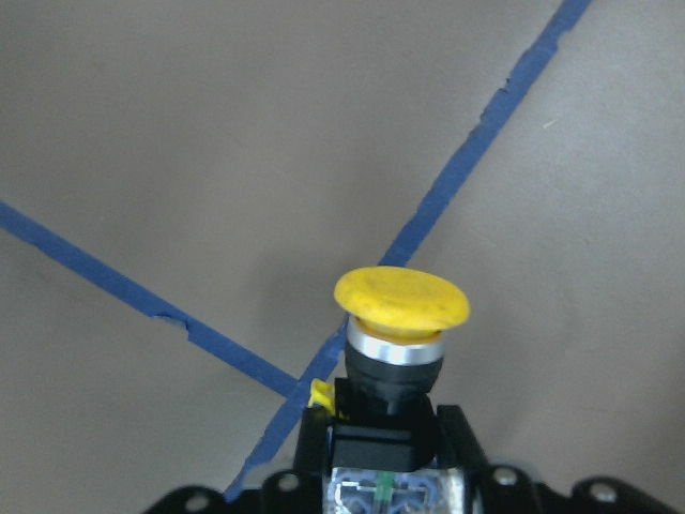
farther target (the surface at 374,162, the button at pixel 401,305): The surface at 374,162.
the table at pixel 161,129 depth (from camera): 193 millimetres.
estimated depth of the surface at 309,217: 199 millimetres.
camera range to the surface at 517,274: 203 millimetres.
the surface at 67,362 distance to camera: 211 millimetres.
